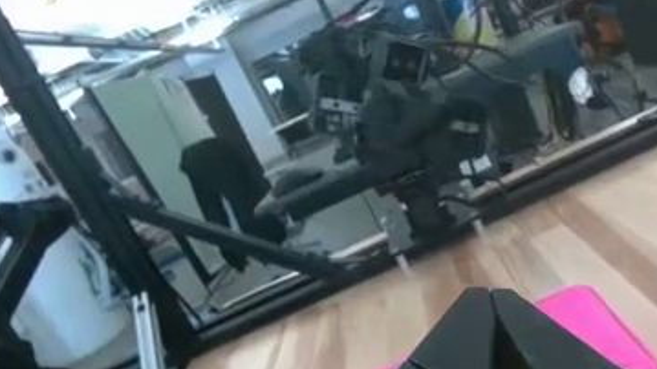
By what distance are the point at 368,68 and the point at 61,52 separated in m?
4.278

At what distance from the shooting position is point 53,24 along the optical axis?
4388 millimetres

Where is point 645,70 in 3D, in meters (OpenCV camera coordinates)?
(2.410, -0.883, 4.238)

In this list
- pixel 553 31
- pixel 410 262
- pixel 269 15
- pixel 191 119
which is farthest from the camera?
pixel 269 15

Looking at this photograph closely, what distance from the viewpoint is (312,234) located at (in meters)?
1.308

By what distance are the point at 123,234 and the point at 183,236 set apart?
0.069 meters

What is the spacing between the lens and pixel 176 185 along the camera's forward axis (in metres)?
3.905

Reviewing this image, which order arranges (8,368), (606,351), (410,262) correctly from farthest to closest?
(8,368) → (410,262) → (606,351)

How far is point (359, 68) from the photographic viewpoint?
2.053ft

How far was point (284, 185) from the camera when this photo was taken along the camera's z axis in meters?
1.323

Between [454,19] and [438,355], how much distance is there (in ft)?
5.102

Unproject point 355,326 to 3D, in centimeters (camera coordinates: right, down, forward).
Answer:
(3.2, 15.5, 64.9)

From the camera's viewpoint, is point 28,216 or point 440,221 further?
point 28,216

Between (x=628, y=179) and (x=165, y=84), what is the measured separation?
3.622 meters

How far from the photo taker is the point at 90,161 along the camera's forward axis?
77.1 centimetres

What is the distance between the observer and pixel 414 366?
0.072m

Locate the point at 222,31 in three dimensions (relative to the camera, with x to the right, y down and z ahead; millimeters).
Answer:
(-702, -1044, 4315)

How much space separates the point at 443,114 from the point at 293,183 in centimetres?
73.2

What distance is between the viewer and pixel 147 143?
388.2 centimetres

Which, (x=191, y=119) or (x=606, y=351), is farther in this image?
(x=191, y=119)

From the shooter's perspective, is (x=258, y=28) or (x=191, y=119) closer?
(x=191, y=119)

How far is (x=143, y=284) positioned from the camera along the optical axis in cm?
78.7

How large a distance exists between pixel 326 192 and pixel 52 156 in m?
0.609
